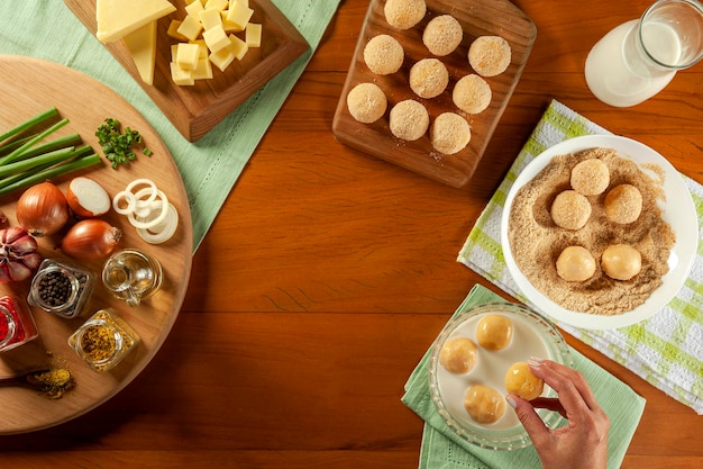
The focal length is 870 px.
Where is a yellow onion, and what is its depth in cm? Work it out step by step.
Pixel: (91, 240)
Endpoints: (61, 245), (121, 233)
Size in pixels = √((121 − 61)² + (245 − 233)²) = 61 px
Actual size ≈ 6.5 cm
Depth = focal length × actual size / size in pixels = 870 × 6.5 / 61 = 92.7 cm
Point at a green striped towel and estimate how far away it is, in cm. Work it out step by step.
Pixel: (630, 344)
Endpoints: (509, 171), (702, 412)
Size in pixels = √((702 − 509)² + (412 − 171)²) = 309 px
Actual size ≈ 33.9 cm
Depth = focal length × actual size / size in pixels = 870 × 33.9 / 309 = 95.4 cm
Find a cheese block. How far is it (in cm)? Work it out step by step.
Pixel: (143, 50)
Endpoints: (142, 26), (146, 82)
Size in pixels = √((146 − 142)² + (82 − 26)²) = 56 px
Actual size ≈ 6.0 cm
Depth = focal length × actual size / size in pixels = 870 × 6.0 / 56 = 93.2 cm
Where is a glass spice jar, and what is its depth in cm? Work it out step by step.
Pixel: (103, 340)
Endpoints: (74, 350), (133, 330)
Size in pixels = √((133 − 74)² + (350 − 330)²) = 62 px
Actual size ≈ 6.5 cm
Depth = focal length × actual size / size in pixels = 870 × 6.5 / 62 = 91.2 cm
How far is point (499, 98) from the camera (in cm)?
95.2
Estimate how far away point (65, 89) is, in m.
0.950
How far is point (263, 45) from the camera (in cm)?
94.7
